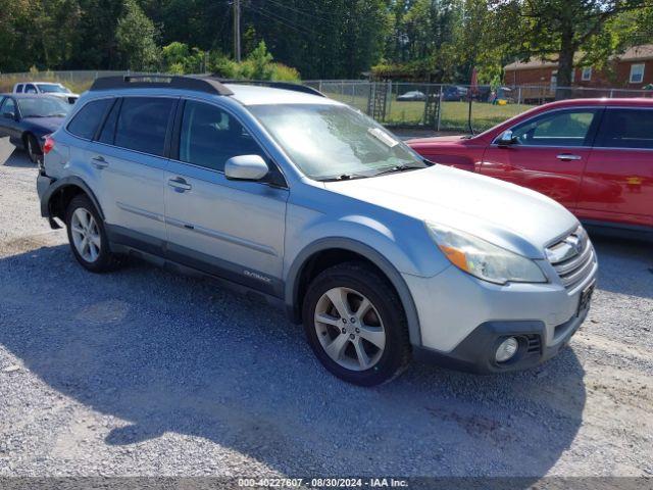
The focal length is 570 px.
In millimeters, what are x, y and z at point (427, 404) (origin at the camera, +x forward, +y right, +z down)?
(3355, 597, 948)

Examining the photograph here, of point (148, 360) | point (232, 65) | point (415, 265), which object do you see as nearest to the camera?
point (415, 265)

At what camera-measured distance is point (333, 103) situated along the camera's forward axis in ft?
15.7

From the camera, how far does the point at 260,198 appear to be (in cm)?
377

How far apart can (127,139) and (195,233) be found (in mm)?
1240

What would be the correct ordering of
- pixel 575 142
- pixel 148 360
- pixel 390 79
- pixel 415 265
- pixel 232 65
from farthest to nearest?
pixel 390 79 > pixel 232 65 > pixel 575 142 > pixel 148 360 > pixel 415 265

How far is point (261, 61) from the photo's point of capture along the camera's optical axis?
121ft

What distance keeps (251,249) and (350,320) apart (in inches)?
35.5

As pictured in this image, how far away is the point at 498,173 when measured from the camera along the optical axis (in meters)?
6.75

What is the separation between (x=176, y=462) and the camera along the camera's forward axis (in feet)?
9.15

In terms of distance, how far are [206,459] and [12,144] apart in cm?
1240

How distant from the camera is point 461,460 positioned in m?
2.86

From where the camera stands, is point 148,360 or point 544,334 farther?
point 148,360

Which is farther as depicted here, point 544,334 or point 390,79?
point 390,79

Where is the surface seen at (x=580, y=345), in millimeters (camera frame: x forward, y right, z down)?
(4125, 1851, 734)

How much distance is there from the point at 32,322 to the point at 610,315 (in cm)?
461

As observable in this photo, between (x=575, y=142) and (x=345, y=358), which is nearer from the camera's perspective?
(x=345, y=358)

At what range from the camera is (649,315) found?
466 cm

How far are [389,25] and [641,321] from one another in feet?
241

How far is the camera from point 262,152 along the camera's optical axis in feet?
12.6

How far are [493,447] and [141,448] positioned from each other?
5.98 ft

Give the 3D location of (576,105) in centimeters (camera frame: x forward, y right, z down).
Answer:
(639, 283, -158)

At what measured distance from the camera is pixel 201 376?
3604 mm
